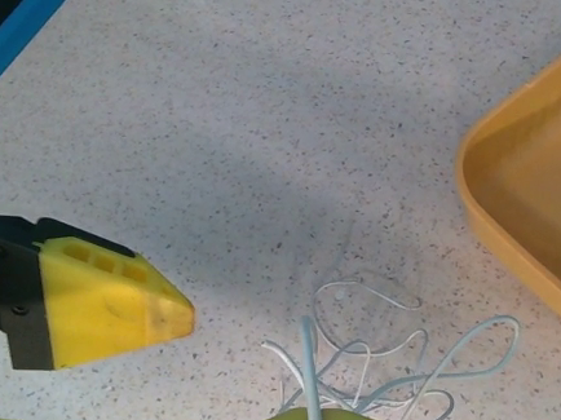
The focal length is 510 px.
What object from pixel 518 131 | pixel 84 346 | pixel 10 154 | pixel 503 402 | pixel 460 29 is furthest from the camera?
pixel 10 154

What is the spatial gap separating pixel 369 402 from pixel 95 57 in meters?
0.445

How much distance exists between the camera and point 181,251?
417 mm

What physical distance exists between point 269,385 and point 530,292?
192 millimetres

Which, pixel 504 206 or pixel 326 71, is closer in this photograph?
pixel 504 206

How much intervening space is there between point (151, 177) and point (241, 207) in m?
0.094

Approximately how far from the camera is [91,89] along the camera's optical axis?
1.749 feet

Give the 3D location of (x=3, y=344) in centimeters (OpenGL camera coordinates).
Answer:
(-22.7, -11.1, -42.0)

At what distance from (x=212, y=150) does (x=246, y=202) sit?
6.5 cm

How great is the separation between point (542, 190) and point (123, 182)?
1.143 ft

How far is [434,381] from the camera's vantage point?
12.63 inches

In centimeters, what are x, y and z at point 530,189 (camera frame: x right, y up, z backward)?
(18.3, 1.5, -36.0)

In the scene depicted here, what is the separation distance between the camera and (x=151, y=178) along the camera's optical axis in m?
0.460

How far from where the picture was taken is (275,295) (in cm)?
37.8

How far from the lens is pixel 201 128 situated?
0.472 metres

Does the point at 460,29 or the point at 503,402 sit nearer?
the point at 503,402

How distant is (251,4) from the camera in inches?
20.90

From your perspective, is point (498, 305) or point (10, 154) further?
point (10, 154)

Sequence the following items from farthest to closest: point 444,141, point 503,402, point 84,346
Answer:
point 444,141
point 503,402
point 84,346

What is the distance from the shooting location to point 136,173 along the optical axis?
0.467 m

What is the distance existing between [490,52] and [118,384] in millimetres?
405

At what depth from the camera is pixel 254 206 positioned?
16.52 inches

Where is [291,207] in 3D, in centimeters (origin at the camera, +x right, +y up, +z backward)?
(0.9, 0.2, -41.0)
